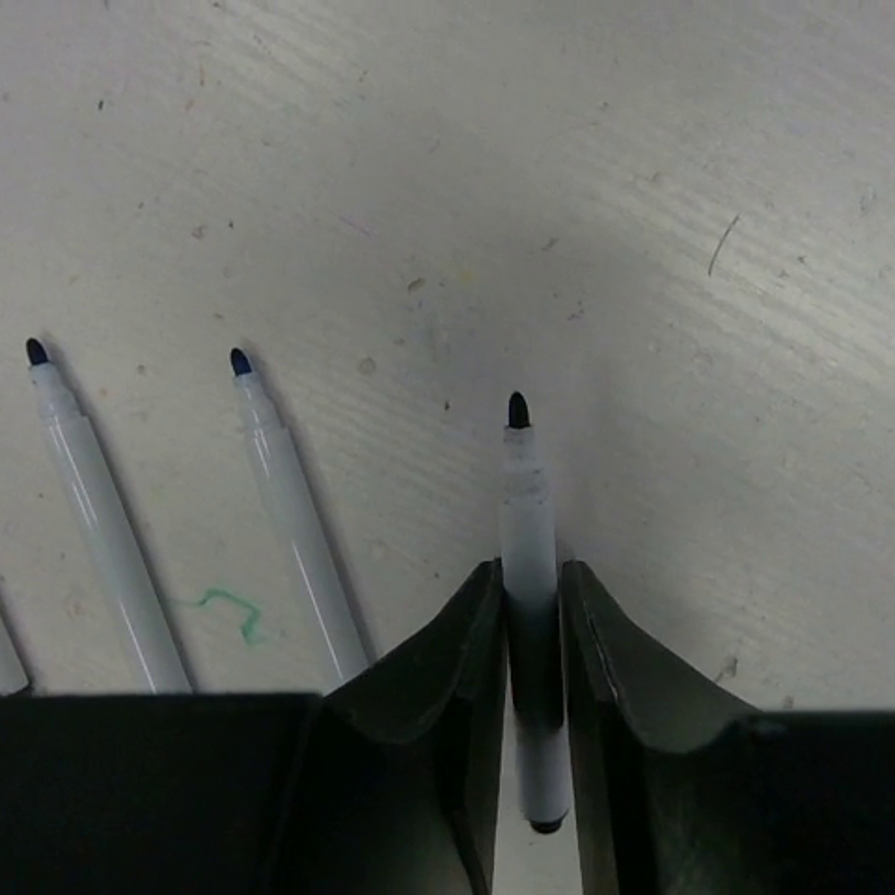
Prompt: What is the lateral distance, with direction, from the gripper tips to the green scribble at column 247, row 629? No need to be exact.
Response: 6 cm to the left, more or less.

